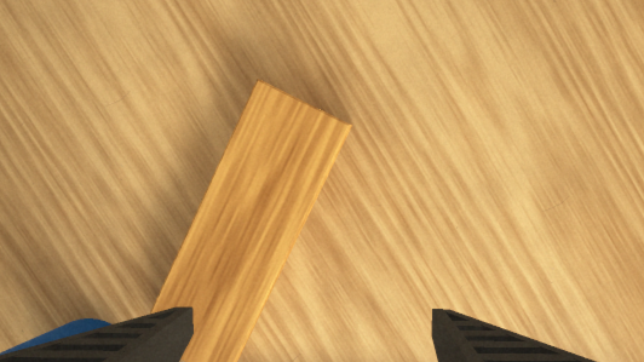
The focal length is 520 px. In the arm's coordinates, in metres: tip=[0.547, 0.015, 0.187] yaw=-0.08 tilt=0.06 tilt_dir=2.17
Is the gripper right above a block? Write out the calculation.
Block: at (249, 222)
Going straight down, the gripper lands at: (338, 234)
Error right in the picture ~ -0.040 m
Error up in the picture ~ 0.010 m
Picture right, in the arm's axes = (cos(yaw), sin(yaw)) = (cos(-0.08), sin(-0.08)) = (0.997, -0.080)
Picture up, in the arm's axes = (-sin(yaw), cos(yaw)) = (0.080, 0.997)
Move = error right * picture right + error up * picture up = -0.040 * (0.997, -0.080) + 0.010 * (0.080, 0.997) = (-0.039, 0.013) m
Target = tip + move = (0.547, 0.015) + (-0.039, 0.013) = (0.508, 0.028) m
Length of the move = sqrt((-0.039)**2 + 0.013**2) = 0.041 m
Lined up (within 0.02 m)? 0.041 >= 0.02, so no
